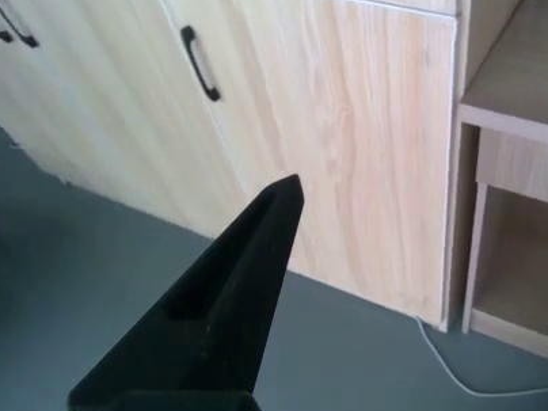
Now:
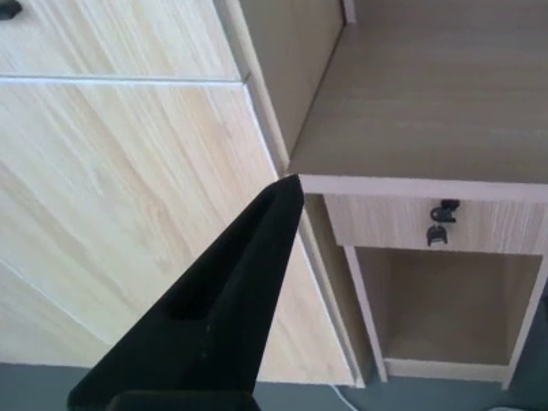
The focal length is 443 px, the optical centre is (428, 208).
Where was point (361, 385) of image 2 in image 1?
[443, 329]
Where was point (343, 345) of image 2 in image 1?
[444, 280]
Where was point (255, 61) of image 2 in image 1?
[469, 3]
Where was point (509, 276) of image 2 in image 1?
out of view
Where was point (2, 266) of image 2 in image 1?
[215, 139]
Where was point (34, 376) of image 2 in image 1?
[194, 242]
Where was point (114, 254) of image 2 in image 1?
[298, 146]
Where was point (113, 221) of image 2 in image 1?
[309, 117]
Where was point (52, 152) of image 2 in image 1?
[292, 50]
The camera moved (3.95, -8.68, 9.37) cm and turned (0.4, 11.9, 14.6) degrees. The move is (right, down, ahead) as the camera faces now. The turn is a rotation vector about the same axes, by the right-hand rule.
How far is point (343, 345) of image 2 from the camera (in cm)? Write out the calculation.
Same point in image 1: (444, 280)
Lens distortion: small
Without the rotation = (444, 280) rotated by (-0.4, -11.9, -14.6) degrees = (371, 289)
Shift in y = 289 - 345 = -56 px
Pixels from centre = 289 - 208 = 81 px
Depth = (focal length × move down - pixels from centre × move ahead) / shift = (443 × (-8.68) - 81 × 9.37) / (-56) = (-3845.24 - 758.97) / (-56) = -4604.21 / (-56) = 82.2 cm
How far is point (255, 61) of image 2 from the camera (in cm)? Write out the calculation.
Same point in image 1: (469, 3)
Lens distortion: small
Without the rotation = (469, 3) rotated by (-0.4, -11.9, -14.6) degrees = (324, 12)
Shift in x = 324 - 255 = 69 px
Pixels from centre = 324 - 428 = -104 px
Depth = (focal length × move right - pixels from centre × move ahead) / shift = (443 × 3.95 - (-104) × 9.37) / 69 = (1749.85 - (-974.48)) / 69 = 2724.33 / 69 = 39.5 cm
